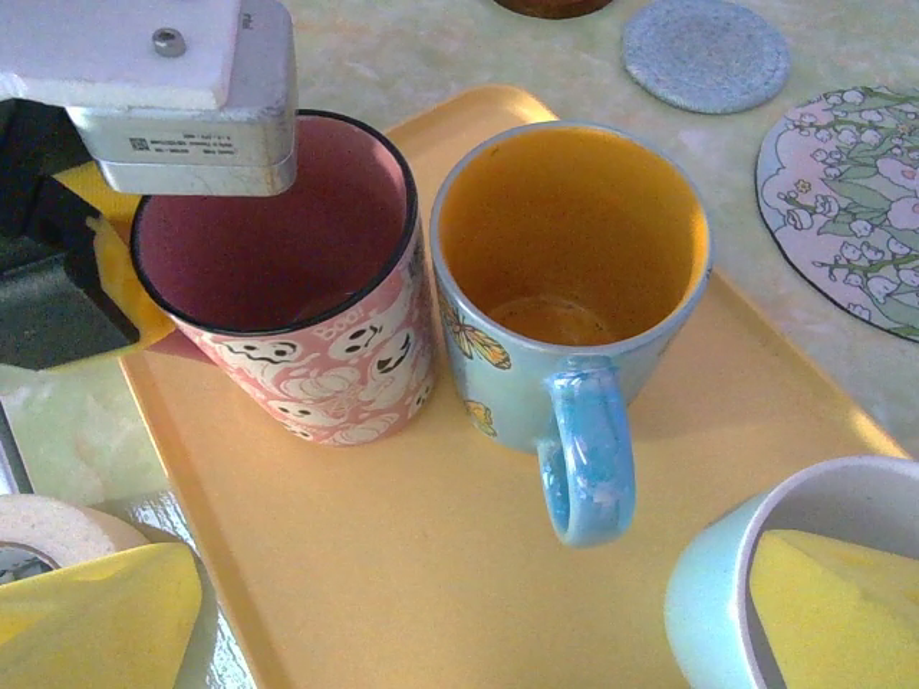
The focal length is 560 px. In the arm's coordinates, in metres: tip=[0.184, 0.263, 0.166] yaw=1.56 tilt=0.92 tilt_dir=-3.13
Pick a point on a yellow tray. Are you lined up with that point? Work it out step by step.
Yellow tray: pixel (399, 563)
Where the gripper would land if lowered vertically: (487, 610)
Gap right in the picture ~ -0.036 m
Gap up in the picture ~ 0.019 m
Picture right, in the arm's axes = (cos(yaw), sin(yaw)) = (cos(1.56), sin(1.56)) = (0.011, 1.000)
Picture up, in the arm's axes = (-sin(yaw), cos(yaw)) = (-1.000, 0.011)
Move = gap right * picture right + gap up * picture up = -0.036 * (0.011, 1.000) + 0.019 * (-1.000, 0.011) = (-0.019, -0.036) m
Goal = tip + move = (0.184, 0.263) + (-0.019, -0.036) = (0.165, 0.227) m
Length of the move = sqrt((-0.019)**2 + (-0.036)**2) = 0.041 m
Lined up (within 0.02 m)? 0.041 >= 0.02, so no
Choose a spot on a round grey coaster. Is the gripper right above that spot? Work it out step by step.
Round grey coaster: pixel (707, 56)
Where the gripper would land if lowered vertically: (487, 610)
Gap right in the picture ~ 0.154 m
Gap up in the picture ~ 0.319 m
Picture right, in the arm's axes = (cos(yaw), sin(yaw)) = (cos(1.56), sin(1.56)) = (0.011, 1.000)
Picture up, in the arm's axes = (-sin(yaw), cos(yaw)) = (-1.000, 0.011)
Move = gap right * picture right + gap up * picture up = 0.154 * (0.011, 1.000) + 0.319 * (-1.000, 0.011) = (-0.317, 0.158) m
Goal = tip + move = (0.184, 0.263) + (-0.317, 0.158) = (-0.133, 0.421) m
Length of the move = sqrt((-0.317)**2 + 0.158**2) = 0.354 m
Lined up (within 0.02 m)? 0.354 >= 0.02, so no
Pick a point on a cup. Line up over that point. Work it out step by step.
Cup: pixel (297, 286)
Where the gripper would land if lowered vertically: (487, 610)
Gap right in the picture ~ -0.082 m
Gap up in the picture ~ 0.136 m
Picture right, in the arm's axes = (cos(yaw), sin(yaw)) = (cos(1.56), sin(1.56)) = (0.011, 1.000)
Picture up, in the arm's axes = (-sin(yaw), cos(yaw)) = (-1.000, 0.011)
Move = gap right * picture right + gap up * picture up = -0.082 * (0.011, 1.000) + 0.136 * (-1.000, 0.011) = (-0.137, -0.081) m
Goal = tip + move = (0.184, 0.263) + (-0.137, -0.081) = (0.047, 0.182) m
Length of the move = sqrt((-0.137)**2 + (-0.081)**2) = 0.159 m
Lined up before the move (within 0.02 m)? 0.159 >= 0.02, so no
